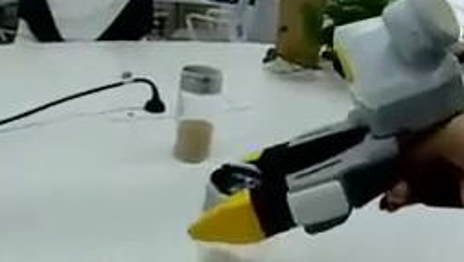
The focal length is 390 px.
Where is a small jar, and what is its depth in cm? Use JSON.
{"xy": [197, 102], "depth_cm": 49.5}
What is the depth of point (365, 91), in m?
0.20
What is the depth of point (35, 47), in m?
1.01
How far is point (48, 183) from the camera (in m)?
0.42
